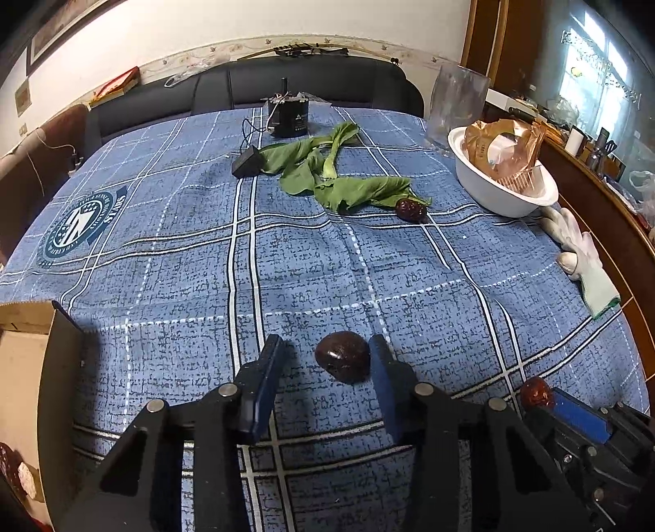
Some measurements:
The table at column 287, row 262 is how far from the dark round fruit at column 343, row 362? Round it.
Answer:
8 centimetres
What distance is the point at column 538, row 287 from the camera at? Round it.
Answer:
16 centimetres
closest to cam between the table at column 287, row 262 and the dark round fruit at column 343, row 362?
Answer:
the dark round fruit
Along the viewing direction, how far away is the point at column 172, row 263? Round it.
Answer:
16 centimetres
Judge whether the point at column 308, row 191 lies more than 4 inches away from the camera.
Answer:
yes
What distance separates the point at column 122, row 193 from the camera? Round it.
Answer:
22 centimetres
